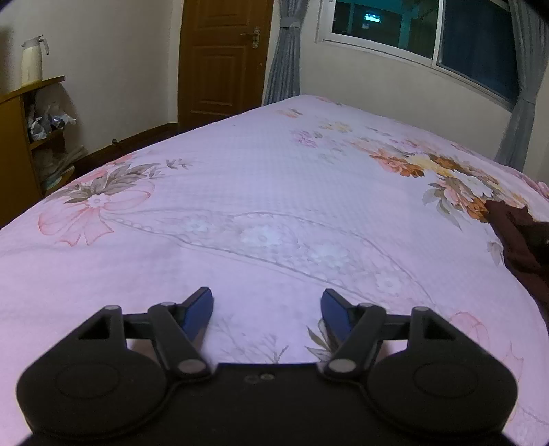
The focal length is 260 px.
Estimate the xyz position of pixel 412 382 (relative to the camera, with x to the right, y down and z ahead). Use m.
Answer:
(0.036, 0.037, 0.048)

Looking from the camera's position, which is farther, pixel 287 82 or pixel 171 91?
pixel 171 91

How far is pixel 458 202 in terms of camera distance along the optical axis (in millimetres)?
323

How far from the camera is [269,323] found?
0.443 feet

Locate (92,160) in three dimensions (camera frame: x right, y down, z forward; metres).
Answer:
(-1.289, -0.527, 1.491)

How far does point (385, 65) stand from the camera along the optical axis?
1.36m

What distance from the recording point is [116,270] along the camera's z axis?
0.484 ft

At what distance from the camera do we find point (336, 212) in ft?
0.79

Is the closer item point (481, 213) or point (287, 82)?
point (481, 213)

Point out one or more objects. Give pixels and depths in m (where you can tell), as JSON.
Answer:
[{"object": "shelf", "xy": [20, 137]}, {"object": "garment", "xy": [517, 240]}, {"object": "white jug", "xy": [33, 61]}, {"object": "wooden door", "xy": [223, 58], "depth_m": 1.666}, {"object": "window", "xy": [428, 31]}]

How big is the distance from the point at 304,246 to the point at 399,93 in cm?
180.8

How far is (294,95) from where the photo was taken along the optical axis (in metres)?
1.57

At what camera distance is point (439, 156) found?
0.54 m

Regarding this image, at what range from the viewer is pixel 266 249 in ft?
0.61

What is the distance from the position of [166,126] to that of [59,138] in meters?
1.12

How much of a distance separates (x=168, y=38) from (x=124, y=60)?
522 mm

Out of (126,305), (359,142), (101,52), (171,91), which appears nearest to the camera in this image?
(126,305)

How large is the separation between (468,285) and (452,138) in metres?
1.85
